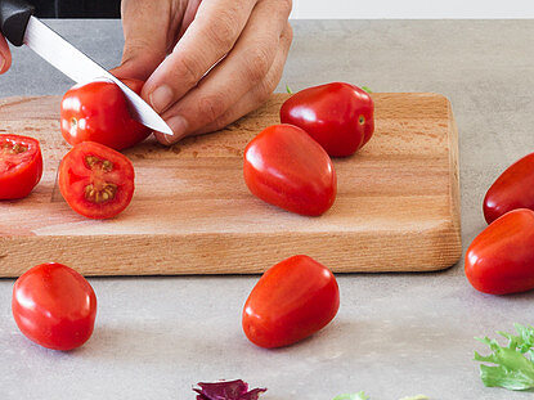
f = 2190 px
<question>How far is the spot at (x=421, y=121) located from the paring knife at (x=54, y=46)? Answer in metres. Return JSON.</question>
<answer>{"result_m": 0.23}</answer>
<question>Range to the paring knife at (x=54, y=46)? Answer in metres. Return JSON.</question>
<answer>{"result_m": 1.34}</answer>
<question>Is the camera closer to the spot at (x=421, y=121) than to the cherry tomato at (x=290, y=302)? Return JSON.</question>
<answer>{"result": false}</answer>
<question>Report the point-to-point distance between the spot at (x=26, y=225) and the cherry tomato at (x=290, y=302). Answer in metres. Return JSON.</question>
<answer>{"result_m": 0.19}</answer>
<question>I'm checking: the spot at (x=227, y=356) further than 2m from the camera? Return JSON.</question>
<answer>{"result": false}</answer>
<question>Say the depth of the spot at (x=26, y=225). Answer in metres. Return JSON.</question>
<answer>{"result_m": 1.19}</answer>
